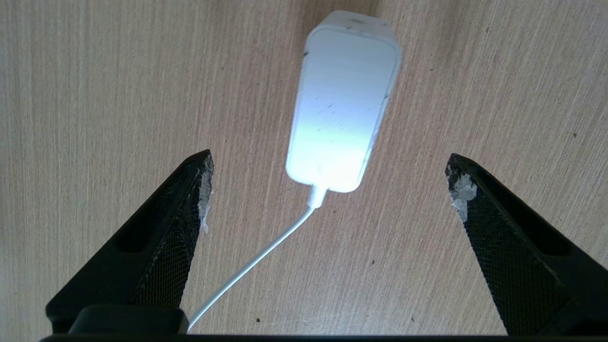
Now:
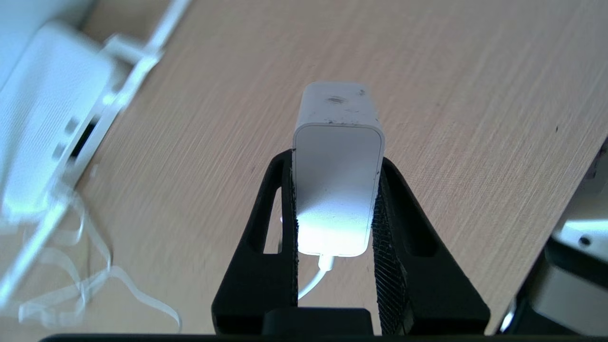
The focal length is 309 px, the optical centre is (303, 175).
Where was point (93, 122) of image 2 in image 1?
out of view
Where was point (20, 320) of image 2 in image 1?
out of view
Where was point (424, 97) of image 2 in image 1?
[512, 130]
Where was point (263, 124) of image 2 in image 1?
[234, 242]
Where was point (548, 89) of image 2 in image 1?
out of view
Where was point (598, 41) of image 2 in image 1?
out of view
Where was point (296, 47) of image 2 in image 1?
[240, 84]
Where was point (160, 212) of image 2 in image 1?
out of view
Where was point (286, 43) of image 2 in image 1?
[217, 80]
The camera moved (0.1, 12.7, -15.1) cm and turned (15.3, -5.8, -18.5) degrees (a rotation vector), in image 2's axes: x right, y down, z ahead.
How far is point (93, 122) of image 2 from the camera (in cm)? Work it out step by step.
In image 1: out of view, so can't triangulate
Depth by eye ~ 33.9 cm
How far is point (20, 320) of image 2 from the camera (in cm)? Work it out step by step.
In image 1: out of view, so can't triangulate
Depth by eye ~ 34.6 cm
